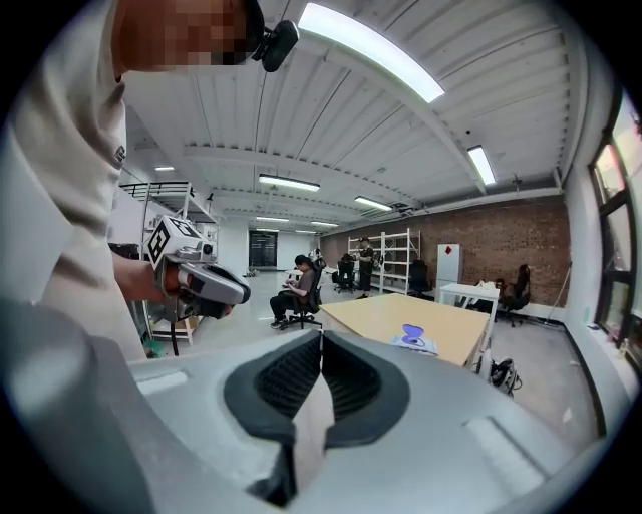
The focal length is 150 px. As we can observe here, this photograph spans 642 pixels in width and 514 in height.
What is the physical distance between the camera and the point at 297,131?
181.5 cm

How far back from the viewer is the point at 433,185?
295.4cm

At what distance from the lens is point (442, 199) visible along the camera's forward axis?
3.61m

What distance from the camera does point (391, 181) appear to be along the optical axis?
10.336ft

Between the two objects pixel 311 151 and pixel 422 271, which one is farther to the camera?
pixel 422 271

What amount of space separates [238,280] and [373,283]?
5827mm

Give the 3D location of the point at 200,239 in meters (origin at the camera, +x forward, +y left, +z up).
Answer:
(0.231, 0.221, 0.030)

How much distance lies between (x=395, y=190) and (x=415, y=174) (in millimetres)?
956

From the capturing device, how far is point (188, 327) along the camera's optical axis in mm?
1418

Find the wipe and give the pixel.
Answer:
[311,428]

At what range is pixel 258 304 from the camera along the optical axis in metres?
3.30

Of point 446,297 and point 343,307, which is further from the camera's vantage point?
point 446,297

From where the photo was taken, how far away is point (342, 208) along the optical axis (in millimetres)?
5179

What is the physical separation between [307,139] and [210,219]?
96.19 inches

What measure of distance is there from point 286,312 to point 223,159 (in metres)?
2.98

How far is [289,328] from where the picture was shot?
89.97 inches

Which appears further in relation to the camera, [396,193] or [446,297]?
[396,193]

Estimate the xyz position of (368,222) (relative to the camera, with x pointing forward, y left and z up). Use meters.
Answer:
(5.670, -1.831, 1.306)
